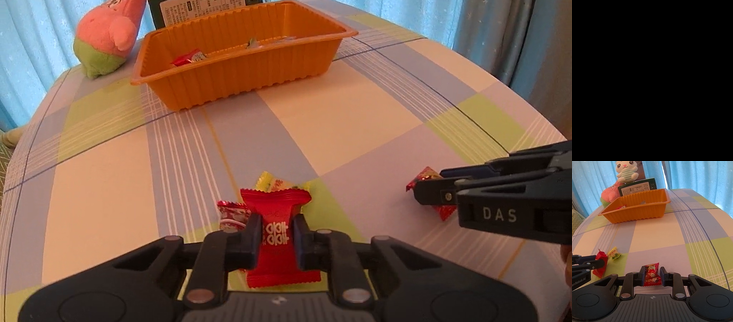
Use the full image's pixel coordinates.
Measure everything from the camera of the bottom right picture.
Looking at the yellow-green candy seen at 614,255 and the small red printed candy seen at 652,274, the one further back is the yellow-green candy.
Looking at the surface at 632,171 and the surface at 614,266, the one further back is the surface at 632,171.
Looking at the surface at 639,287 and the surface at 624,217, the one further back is the surface at 624,217.
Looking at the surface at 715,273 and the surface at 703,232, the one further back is the surface at 703,232.
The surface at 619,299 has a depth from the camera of 5.3 centimeters.
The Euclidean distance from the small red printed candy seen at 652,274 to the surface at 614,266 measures 12.1 centimeters.
